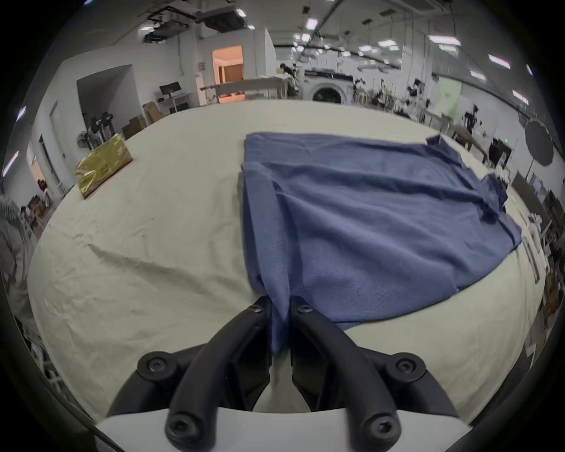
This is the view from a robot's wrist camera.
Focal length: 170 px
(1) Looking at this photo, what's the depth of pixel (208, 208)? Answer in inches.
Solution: 5.9 inches from the camera.
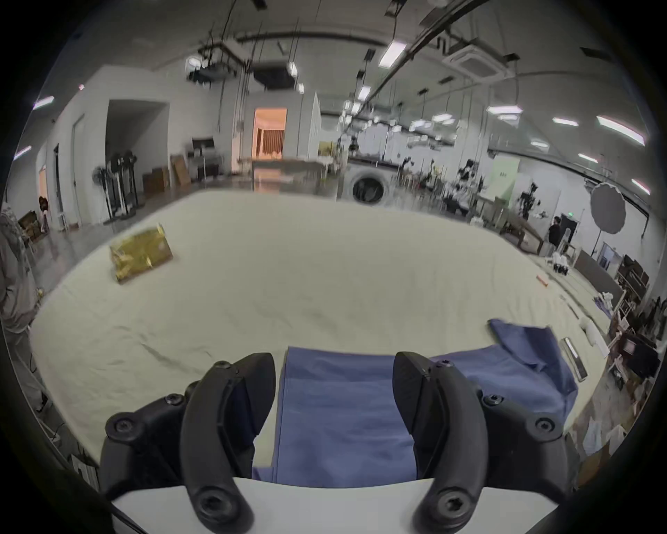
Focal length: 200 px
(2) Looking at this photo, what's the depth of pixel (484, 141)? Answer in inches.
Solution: 187.4 inches from the camera.
